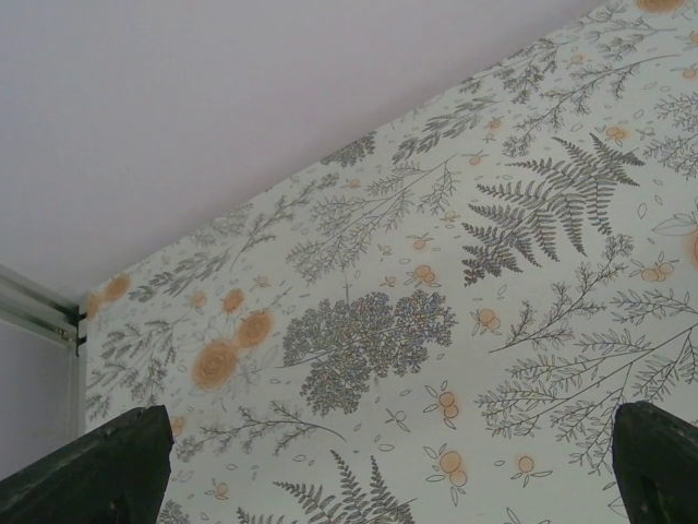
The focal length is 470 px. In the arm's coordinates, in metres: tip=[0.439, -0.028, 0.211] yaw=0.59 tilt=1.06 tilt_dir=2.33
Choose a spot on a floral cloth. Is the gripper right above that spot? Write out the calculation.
Floral cloth: at (553, 255)
Where the gripper would land: (505, 523)
Offset right in the image ≈ 0.056 m
Offset up in the image ≈ 0.159 m
Image right, in the arm's axes = (cos(yaw), sin(yaw)) = (cos(0.59), sin(0.59)) = (0.831, 0.556)
Image up, in the arm's axes = (-sin(yaw), cos(yaw)) = (-0.556, 0.831)
Move = offset right × image right + offset up × image up = 0.056 × (0.831, 0.556) + 0.159 × (-0.556, 0.831) = (-0.042, 0.163) m
New position = tip + move = (0.439, -0.028) + (-0.042, 0.163) = (0.397, 0.135) m
Length of the move = √((-0.042)² + 0.163²) = 0.168 m
Lined up (within 0.02 m)? 0.168 ≥ 0.02, so no
